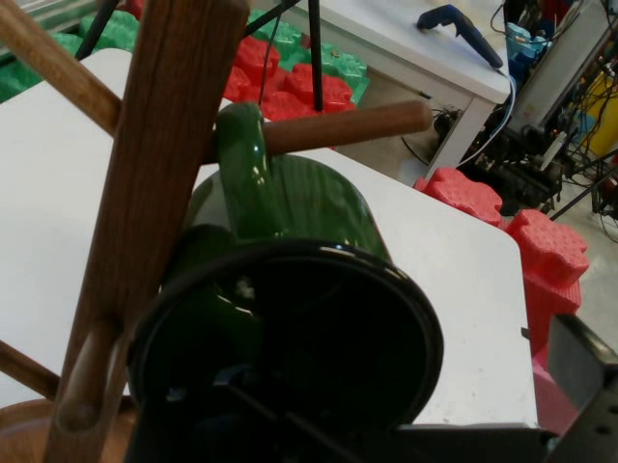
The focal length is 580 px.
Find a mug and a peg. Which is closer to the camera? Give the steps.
Mug: pixel (290, 318), depth ≈ 24.3 cm
Peg: pixel (358, 126), depth ≈ 15.8 cm
Compare the depths: 15.8 < 24.3
Closer: peg
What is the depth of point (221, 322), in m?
0.230
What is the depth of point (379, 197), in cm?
74.1
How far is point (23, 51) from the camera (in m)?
0.141
